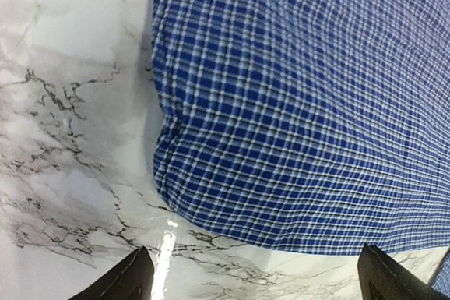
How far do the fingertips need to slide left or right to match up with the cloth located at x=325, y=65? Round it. 3cm to the right, approximately.
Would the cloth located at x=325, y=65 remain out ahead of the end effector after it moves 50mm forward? yes
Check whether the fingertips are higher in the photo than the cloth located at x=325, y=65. No.
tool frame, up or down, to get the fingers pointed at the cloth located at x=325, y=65 Move the gripper up.
